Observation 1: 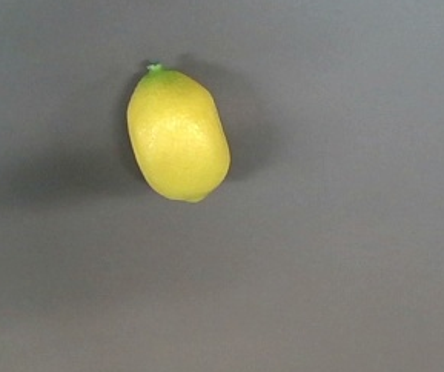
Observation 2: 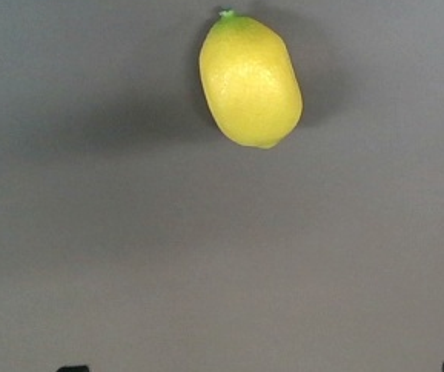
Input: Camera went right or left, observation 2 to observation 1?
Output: right
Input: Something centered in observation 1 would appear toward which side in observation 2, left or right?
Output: right
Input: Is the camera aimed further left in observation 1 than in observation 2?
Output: no
